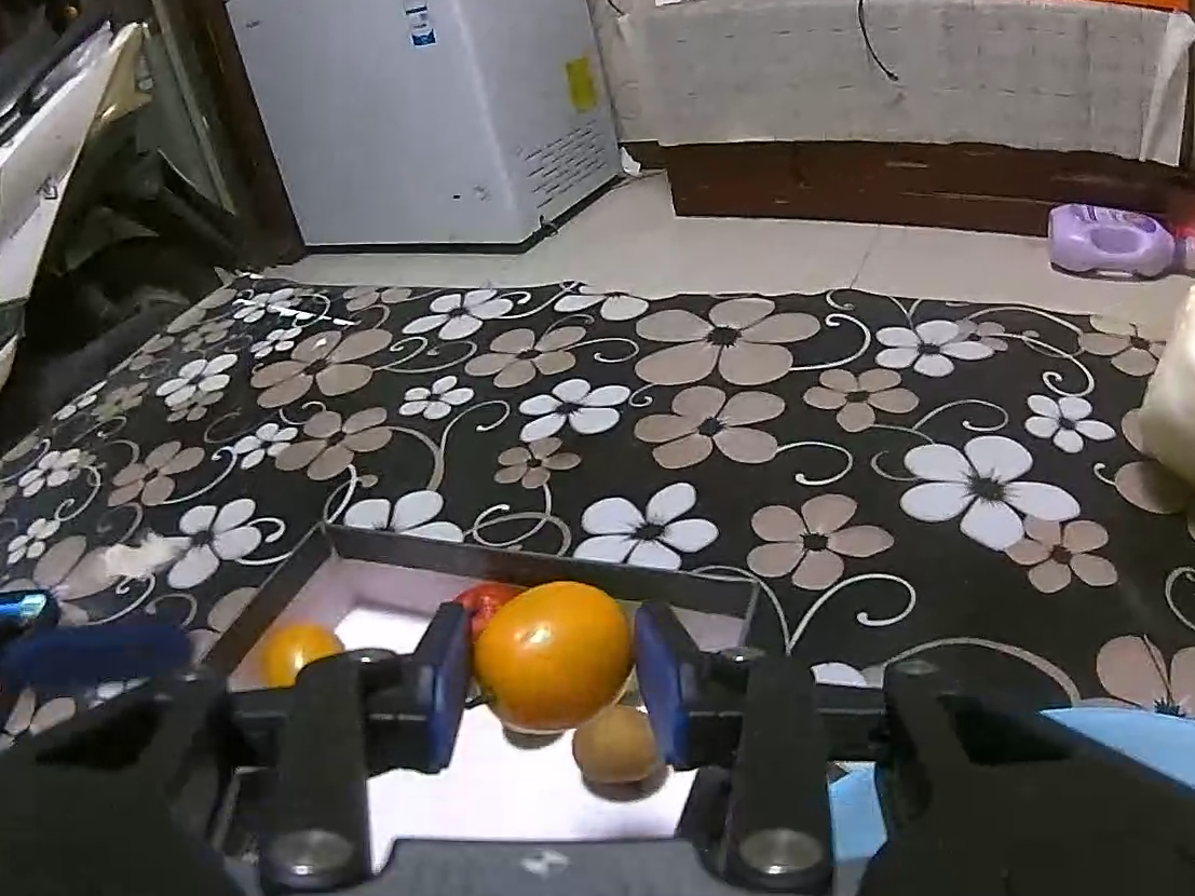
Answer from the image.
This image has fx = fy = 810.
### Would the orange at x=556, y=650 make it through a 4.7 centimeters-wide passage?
Yes.

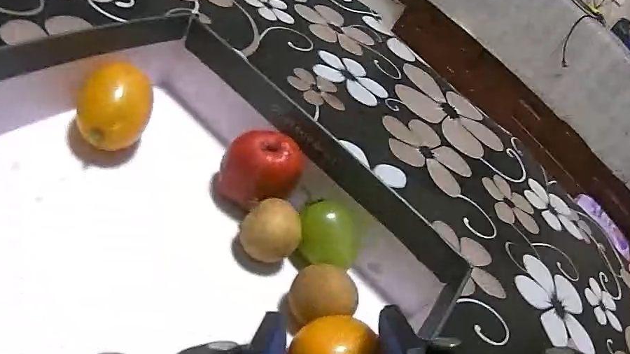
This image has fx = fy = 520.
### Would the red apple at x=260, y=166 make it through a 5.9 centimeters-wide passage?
Yes.

